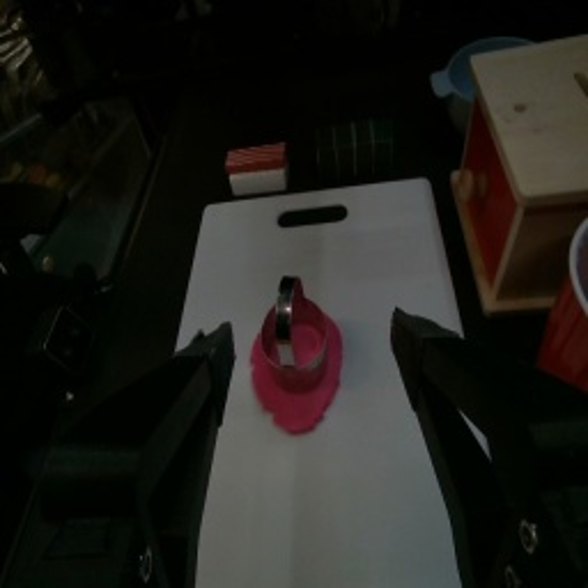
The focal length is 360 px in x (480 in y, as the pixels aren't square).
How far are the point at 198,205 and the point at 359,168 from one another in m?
0.205

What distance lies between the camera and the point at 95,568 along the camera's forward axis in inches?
2.56

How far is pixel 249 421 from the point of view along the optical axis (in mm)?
304

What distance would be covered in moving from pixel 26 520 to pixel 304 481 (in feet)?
0.770

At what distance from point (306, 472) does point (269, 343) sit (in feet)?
0.282

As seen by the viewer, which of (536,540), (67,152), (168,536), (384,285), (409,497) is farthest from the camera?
(67,152)

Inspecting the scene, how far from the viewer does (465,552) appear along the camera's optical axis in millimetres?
100

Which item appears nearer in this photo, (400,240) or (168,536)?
(168,536)

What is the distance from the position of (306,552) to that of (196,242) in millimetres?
284

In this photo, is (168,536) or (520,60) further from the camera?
(520,60)

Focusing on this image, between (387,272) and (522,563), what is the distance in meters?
0.286

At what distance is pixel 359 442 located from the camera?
0.911 feet

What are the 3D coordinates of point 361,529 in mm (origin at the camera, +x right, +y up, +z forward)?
(48, -122, 248)

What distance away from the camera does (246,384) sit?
1.056 feet

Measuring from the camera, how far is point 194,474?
10.9 centimetres

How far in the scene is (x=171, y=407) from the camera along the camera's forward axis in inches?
3.41

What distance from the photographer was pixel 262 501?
0.270 meters

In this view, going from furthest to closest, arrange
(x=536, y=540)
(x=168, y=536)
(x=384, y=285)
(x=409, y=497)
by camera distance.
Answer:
(x=384, y=285) > (x=409, y=497) > (x=168, y=536) > (x=536, y=540)

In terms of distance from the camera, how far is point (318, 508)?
0.260m

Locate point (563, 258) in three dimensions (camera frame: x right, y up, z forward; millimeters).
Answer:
(209, 21, 273)

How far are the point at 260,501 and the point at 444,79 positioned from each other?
0.383m

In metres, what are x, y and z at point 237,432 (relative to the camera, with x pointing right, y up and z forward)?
(-0.045, -0.087, 0.301)

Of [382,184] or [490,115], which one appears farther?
[382,184]
